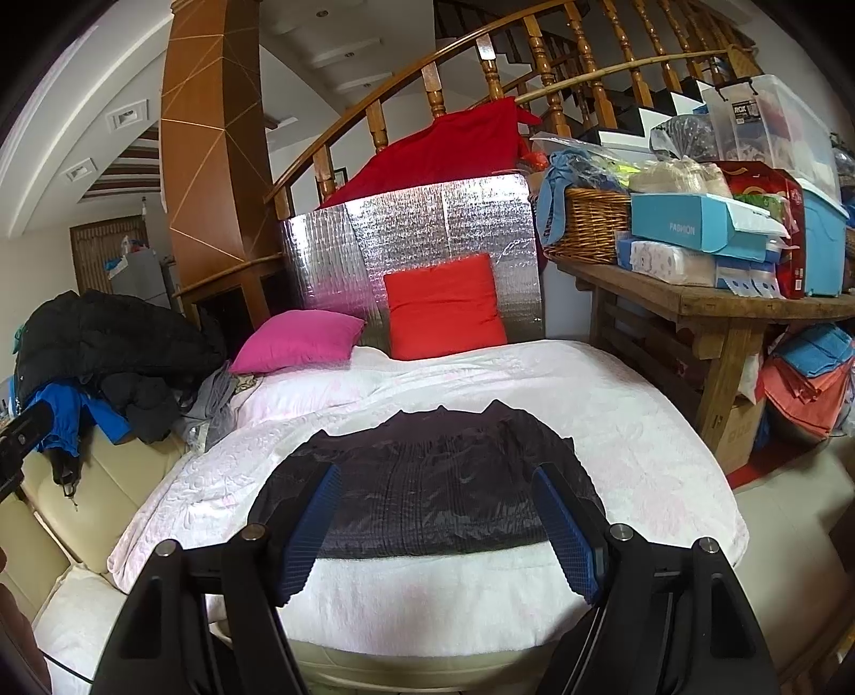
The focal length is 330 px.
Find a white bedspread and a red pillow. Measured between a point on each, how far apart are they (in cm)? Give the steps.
White bedspread: at (657, 479), depth ~ 43.1 cm
Red pillow: at (443, 310), depth ~ 115.4 cm
Difference across the image ~ 52.2 cm
Depth difference = 115.4 - 43.1 = 72.3 cm
Total distance = sqrt(difference across the image**2 + depth difference**2) = sqrt(52.2**2 + 72.3**2) = 89.2 cm
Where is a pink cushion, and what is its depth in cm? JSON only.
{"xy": [313, 336], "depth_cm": 92.2}
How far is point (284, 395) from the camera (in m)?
0.914
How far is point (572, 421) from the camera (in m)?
0.625
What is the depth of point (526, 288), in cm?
124.4
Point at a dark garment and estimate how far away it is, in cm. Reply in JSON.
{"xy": [441, 481], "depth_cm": 44.3}
